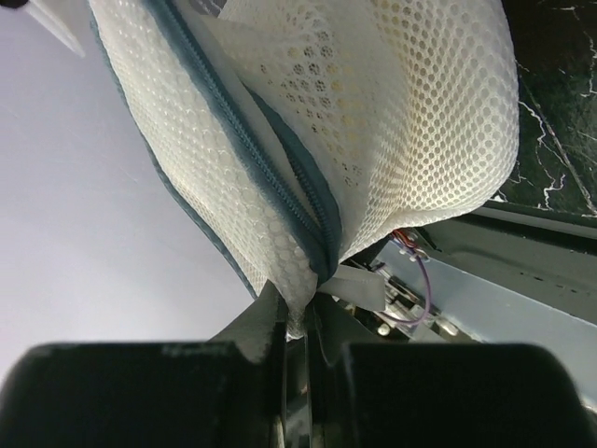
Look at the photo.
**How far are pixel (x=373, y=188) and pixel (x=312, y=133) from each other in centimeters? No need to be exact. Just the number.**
4

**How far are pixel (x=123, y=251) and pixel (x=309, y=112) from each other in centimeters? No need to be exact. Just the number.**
69

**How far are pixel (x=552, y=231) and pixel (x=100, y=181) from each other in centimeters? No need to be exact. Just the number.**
68

